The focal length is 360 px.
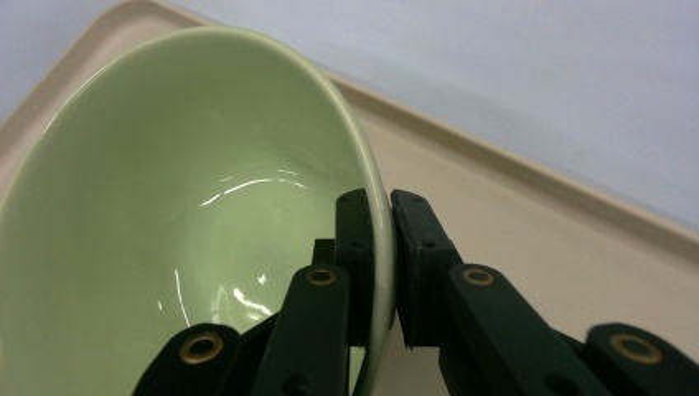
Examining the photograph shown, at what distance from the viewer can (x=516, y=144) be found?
145 mm

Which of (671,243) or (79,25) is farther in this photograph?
(79,25)

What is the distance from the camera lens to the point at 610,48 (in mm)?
149

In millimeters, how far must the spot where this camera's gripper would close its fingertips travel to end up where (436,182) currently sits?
46

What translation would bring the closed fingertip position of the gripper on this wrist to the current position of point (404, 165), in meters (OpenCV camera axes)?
(0.015, -0.022, 0.039)

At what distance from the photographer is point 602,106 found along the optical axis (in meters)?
0.142

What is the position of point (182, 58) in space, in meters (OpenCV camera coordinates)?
(-0.050, -0.043, 0.108)

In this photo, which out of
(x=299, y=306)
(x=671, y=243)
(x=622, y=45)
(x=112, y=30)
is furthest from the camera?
(x=112, y=30)

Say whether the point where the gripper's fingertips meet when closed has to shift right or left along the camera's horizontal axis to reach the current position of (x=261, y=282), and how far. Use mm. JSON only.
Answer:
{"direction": "left", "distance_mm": 46}

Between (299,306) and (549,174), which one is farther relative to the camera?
(549,174)

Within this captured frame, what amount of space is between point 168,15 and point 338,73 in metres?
0.117

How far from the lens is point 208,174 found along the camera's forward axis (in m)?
0.164

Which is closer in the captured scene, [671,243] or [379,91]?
[671,243]

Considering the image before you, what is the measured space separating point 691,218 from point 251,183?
16.8 cm

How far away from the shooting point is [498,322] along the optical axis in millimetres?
56

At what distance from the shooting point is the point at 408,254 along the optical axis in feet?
0.253

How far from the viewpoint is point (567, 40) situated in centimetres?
15.4

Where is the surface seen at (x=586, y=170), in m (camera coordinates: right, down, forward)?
(0.091, -0.011, 0.135)

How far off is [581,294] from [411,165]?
3.01 inches

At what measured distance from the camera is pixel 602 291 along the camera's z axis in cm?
12.0

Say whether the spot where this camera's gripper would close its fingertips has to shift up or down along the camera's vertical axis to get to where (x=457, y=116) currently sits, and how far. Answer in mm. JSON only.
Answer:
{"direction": "up", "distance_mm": 44}

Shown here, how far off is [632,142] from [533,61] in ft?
0.168

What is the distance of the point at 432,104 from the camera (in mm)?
159

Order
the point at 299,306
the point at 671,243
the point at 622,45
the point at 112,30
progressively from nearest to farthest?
the point at 299,306
the point at 671,243
the point at 622,45
the point at 112,30

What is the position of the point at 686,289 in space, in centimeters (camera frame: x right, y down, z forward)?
(10.9, 2.9, 11.5)

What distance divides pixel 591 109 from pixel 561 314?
8.2 cm

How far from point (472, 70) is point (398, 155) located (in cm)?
5.3
